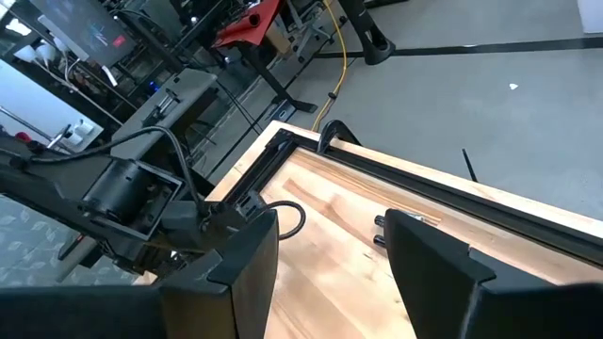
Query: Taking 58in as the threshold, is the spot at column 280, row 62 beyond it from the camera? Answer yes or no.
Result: Yes.
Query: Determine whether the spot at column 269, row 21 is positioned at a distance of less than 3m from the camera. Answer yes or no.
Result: Yes.
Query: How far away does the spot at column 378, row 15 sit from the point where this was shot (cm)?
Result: 292
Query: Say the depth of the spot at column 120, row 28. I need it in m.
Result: 0.79
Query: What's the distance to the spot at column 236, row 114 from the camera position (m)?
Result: 3.48
